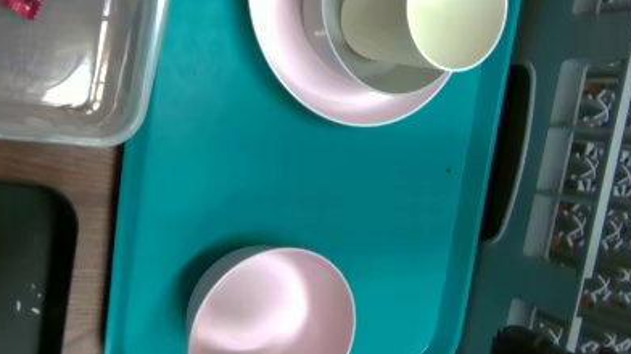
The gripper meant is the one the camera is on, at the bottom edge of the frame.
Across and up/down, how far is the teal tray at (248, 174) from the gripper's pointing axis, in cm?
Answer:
Right 0.5 centimetres; down 9.9 centimetres.
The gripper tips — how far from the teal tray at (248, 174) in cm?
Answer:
27.5 centimetres.
